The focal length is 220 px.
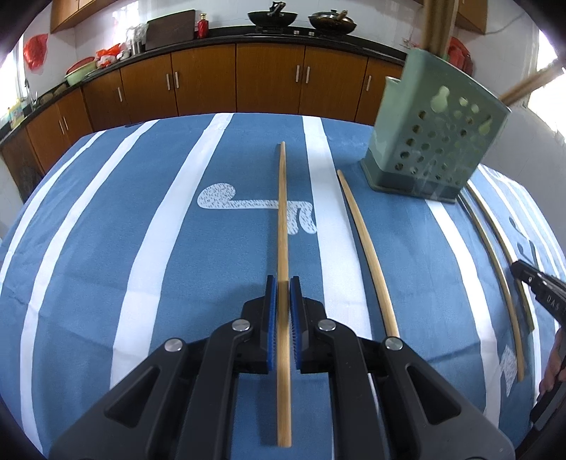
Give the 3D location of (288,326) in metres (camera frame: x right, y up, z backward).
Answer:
(0.004, -0.053, -0.113)

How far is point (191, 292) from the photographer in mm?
123

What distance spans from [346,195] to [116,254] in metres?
0.201

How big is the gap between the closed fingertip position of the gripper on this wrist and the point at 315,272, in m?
0.025

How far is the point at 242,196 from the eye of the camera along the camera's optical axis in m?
0.180

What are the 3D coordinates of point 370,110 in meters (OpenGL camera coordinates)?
(0.576, 0.786, -1.185)

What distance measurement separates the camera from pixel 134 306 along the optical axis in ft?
0.364

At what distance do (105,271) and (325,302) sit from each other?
16.0cm

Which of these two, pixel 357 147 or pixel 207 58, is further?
pixel 207 58

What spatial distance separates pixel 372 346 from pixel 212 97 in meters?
1.383

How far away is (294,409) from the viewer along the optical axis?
0.085 metres

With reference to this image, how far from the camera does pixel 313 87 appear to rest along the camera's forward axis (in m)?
1.073

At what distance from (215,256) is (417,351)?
0.149m

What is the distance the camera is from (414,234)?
0.168 meters

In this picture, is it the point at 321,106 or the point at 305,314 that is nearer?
the point at 305,314

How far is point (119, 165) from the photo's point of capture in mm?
205

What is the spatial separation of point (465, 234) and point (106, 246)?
0.346m

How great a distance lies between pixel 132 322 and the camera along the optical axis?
0.104m

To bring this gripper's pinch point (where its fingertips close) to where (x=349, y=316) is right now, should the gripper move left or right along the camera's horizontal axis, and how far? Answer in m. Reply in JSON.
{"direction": "right", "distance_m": 0.041}

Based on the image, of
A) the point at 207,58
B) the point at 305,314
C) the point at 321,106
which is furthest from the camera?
the point at 321,106

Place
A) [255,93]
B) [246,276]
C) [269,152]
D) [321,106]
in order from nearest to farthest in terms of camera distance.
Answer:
[246,276] < [269,152] < [255,93] < [321,106]

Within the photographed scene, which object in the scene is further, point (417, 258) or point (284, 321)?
point (417, 258)

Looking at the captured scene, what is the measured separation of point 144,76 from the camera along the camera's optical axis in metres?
0.861

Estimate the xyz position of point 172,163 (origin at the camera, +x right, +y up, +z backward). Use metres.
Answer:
(-0.119, 0.073, -0.206)

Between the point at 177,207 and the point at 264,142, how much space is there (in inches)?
5.12

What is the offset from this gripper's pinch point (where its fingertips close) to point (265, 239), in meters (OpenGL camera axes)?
(-0.011, 0.029, -0.023)

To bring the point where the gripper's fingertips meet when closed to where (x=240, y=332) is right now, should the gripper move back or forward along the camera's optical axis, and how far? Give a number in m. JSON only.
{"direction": "back", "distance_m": 0.058}
